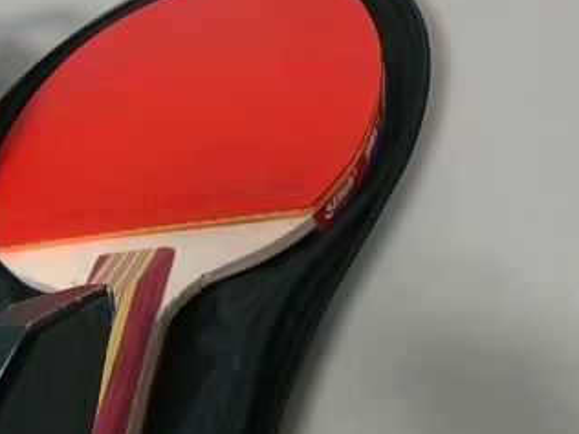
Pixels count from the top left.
What's the camera depth reading for the surface at [376, 268]? A rough figure will do. -> 20 centimeters
Give me the range from the camera to the surface at [347, 171]. A rough figure will do. -> 20 centimeters
Given the surface at [387, 10] and the surface at [451, 334], return the one farther from the camera. -> The surface at [387, 10]
